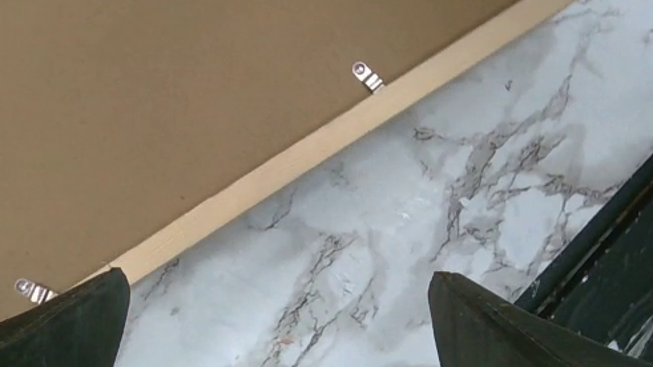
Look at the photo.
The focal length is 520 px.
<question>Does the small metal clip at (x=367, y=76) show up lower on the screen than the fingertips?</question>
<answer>No.</answer>
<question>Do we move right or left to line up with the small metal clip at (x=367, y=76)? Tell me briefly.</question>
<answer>Right, as far as I can tell.</answer>
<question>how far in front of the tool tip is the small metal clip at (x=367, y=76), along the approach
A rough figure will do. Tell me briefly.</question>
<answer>Still 15 centimetres.</answer>
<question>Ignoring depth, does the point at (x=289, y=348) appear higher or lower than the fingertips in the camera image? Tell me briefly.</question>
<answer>The point at (x=289, y=348) is lower in the camera image.</answer>
